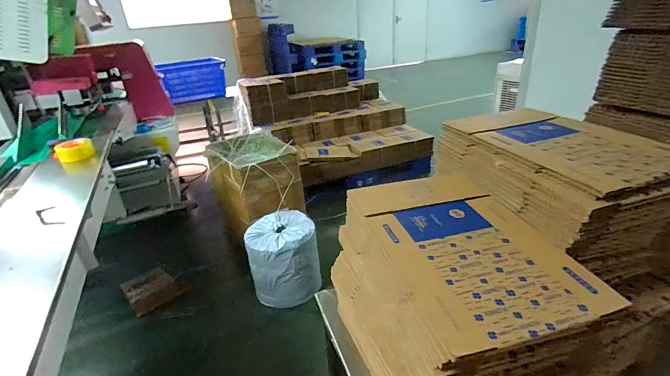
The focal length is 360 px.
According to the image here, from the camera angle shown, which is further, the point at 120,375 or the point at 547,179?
the point at 120,375

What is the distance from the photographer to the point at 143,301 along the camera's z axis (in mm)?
1841

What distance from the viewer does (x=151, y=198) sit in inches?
80.39

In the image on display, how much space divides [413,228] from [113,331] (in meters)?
1.74

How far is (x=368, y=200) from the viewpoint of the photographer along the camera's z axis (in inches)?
21.96

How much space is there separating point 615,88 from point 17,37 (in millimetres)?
2579

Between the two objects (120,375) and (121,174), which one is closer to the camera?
(120,375)

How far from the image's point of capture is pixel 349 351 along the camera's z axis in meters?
0.69

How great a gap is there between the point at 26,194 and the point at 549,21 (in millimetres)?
1992

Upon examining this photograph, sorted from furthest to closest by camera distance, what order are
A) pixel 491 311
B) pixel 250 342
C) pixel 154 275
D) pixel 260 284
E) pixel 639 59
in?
1. pixel 154 275
2. pixel 260 284
3. pixel 250 342
4. pixel 639 59
5. pixel 491 311

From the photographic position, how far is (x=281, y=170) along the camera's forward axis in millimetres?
1944

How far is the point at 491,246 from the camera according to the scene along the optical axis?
0.47m

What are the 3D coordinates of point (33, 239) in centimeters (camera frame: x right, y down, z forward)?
(-75.7, 12.8, 91.4)

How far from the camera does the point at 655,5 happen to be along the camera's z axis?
73.3cm

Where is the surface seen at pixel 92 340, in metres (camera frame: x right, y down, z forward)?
(-1.077, 0.676, 1.619)

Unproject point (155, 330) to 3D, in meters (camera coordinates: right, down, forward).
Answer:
(-0.826, 0.657, 1.680)

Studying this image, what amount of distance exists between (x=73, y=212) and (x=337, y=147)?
2060mm

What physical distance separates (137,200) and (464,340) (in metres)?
2.01

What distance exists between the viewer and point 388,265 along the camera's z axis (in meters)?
0.47

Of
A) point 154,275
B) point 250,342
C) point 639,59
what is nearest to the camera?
point 639,59

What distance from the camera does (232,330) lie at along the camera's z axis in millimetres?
1458

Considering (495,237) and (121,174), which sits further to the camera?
(121,174)

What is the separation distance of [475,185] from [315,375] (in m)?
1.10
